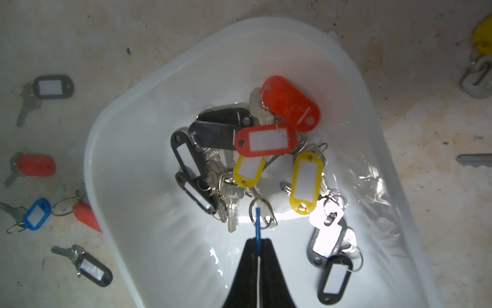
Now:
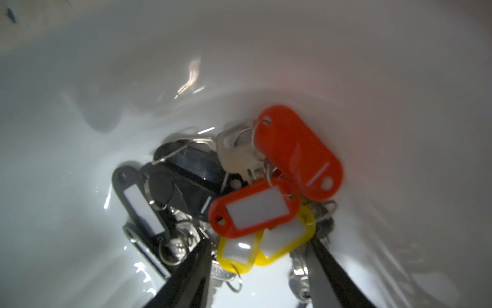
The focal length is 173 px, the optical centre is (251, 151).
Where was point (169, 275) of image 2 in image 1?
[210, 199]
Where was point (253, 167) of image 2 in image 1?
[260, 115]
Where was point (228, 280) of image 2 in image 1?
[249, 206]
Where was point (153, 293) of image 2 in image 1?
[197, 223]
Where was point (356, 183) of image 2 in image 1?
[327, 124]
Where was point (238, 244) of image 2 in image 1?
[254, 164]
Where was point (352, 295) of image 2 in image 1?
on the gripper
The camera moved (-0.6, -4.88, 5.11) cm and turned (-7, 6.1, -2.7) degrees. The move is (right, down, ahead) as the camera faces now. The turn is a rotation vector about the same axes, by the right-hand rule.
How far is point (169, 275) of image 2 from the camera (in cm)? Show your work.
Match in image 1: (210, 199)
Lens distortion: small, but non-square pixels can throw off triangulation
Depth by eye ~ 10.1 cm
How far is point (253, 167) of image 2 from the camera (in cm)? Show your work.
Match in image 1: (260, 115)
Lens distortion: small
Corrected for the turn = (260, 115) rotated by (7, -6.1, 2.7) degrees = (244, 92)
Disparity in y = 92 - 167 = -75 px
Pixels from centre = 92 - 151 = -59 px
Depth = (focal length * move down - pixels from centre * move ahead) / disparity = (173 * (-4.88) - (-59) * 5.11) / (-75) = (-844.24 - (-301.49)) / (-75) = -542.75 / (-75) = 7.2 cm
